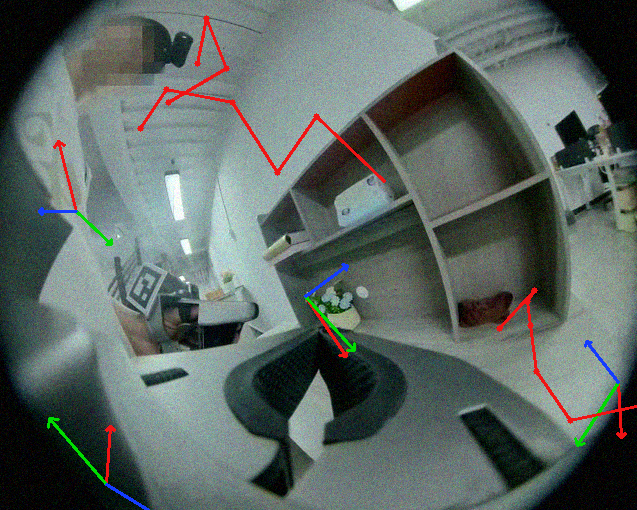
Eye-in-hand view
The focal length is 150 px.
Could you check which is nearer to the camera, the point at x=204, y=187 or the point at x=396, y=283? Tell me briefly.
The nearer one is the point at x=396, y=283.
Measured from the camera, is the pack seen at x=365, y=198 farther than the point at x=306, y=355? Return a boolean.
True
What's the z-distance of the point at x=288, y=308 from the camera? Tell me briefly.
The point at x=288, y=308 sits about 1034 millimetres away.
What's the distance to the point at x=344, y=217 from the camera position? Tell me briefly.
Around 371 millimetres.
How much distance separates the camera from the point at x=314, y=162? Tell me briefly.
388 millimetres, roughly.
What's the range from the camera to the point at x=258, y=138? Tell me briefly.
Roughly 782 millimetres.
